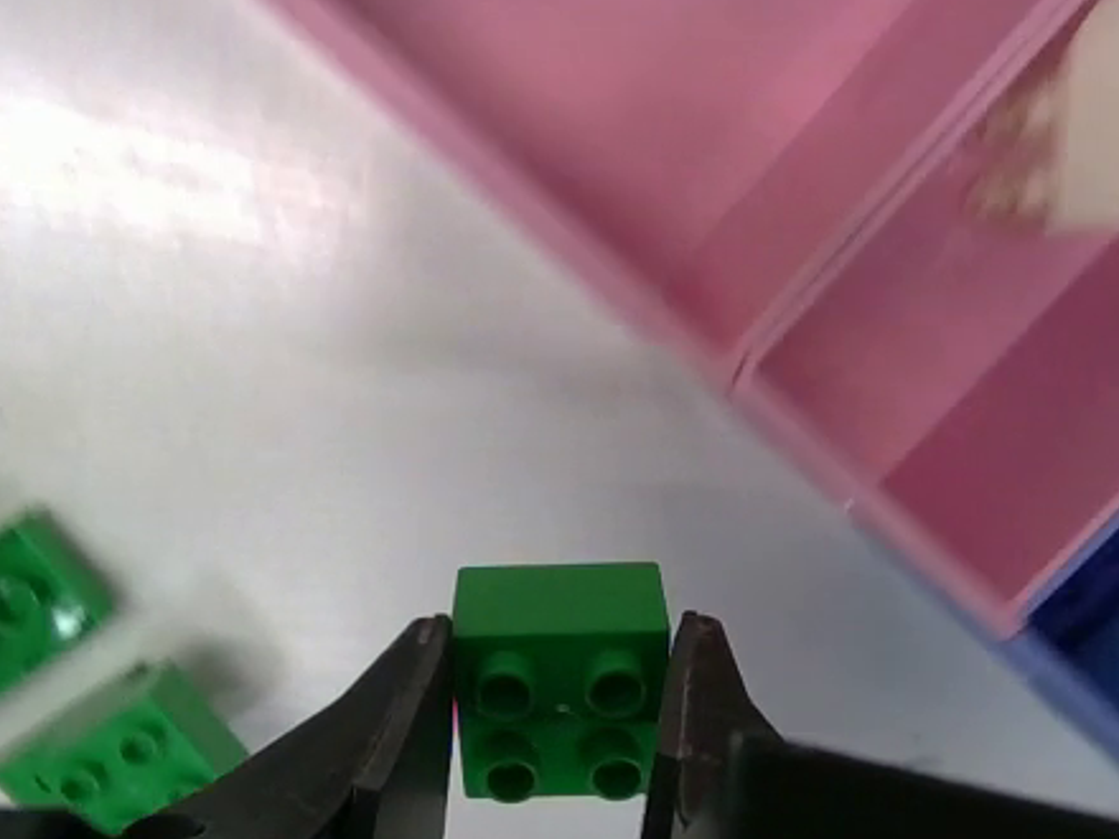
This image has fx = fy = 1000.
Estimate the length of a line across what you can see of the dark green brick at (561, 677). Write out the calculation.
Actual size ≈ 3.5 cm
Edges: (559, 565), (564, 794)
Apparent size = √((564 - 559)² + (794 - 565)²) = 229 px
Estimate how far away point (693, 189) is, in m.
0.223
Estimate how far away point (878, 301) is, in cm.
23.5
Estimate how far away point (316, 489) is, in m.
0.238
